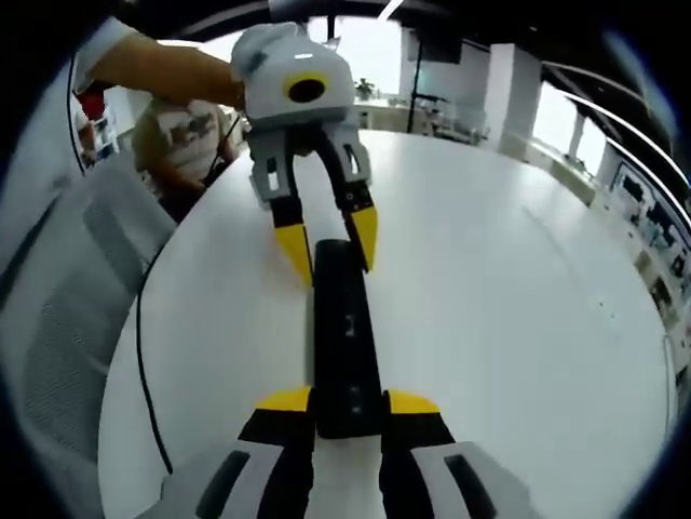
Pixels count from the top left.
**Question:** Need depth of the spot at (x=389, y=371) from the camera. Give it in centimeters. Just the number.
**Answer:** 13.7

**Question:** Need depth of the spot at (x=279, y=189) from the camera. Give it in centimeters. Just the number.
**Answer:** 15.7

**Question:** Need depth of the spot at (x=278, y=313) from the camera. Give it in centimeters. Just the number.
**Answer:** 16.6

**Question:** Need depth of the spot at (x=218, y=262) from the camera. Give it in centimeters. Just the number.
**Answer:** 20.2

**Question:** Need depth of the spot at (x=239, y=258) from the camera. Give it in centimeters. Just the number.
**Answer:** 20.5

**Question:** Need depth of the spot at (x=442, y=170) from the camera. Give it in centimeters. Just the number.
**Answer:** 38.1

